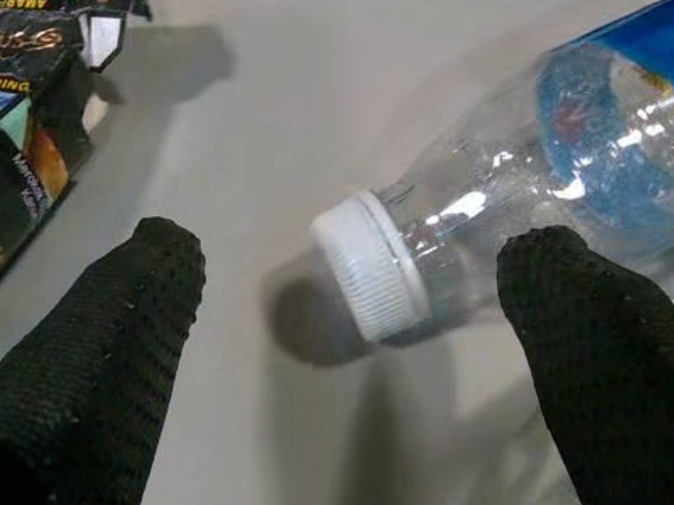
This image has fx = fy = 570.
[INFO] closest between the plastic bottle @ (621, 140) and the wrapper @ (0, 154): plastic bottle
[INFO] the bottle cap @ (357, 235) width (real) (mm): 17
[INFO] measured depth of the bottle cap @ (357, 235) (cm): 12.8
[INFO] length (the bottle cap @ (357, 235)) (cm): 3.3
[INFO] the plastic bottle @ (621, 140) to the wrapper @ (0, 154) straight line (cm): 14.5
